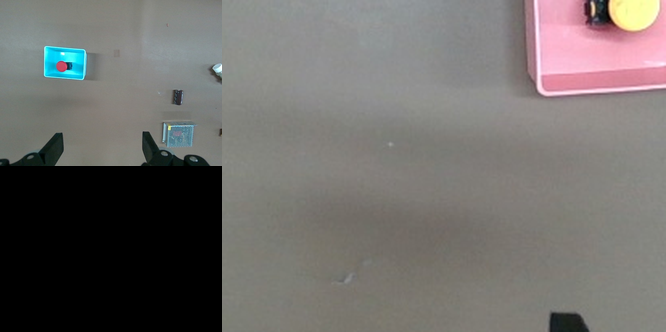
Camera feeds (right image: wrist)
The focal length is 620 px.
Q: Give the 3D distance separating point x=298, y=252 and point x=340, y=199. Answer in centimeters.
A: That's roughly 6.4 cm.
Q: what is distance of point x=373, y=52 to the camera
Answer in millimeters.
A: That's 545 mm.
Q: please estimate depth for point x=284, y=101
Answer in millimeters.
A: Estimated at 548 mm.
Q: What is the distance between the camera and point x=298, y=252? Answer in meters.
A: That's 0.581 m.
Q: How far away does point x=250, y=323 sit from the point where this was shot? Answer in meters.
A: About 0.594 m.
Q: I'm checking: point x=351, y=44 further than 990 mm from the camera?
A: No.
